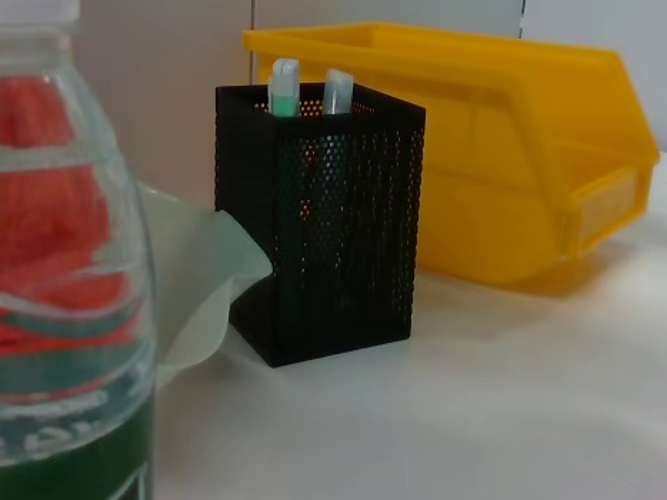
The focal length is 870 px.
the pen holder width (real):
3.1 inches
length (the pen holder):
5.2 inches
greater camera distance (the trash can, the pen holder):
The trash can
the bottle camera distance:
6.3 inches
